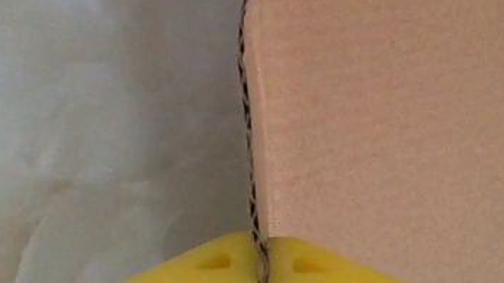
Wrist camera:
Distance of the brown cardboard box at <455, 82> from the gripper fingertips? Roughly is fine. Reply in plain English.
About 0.08 meters from the brown cardboard box at <455, 82>.

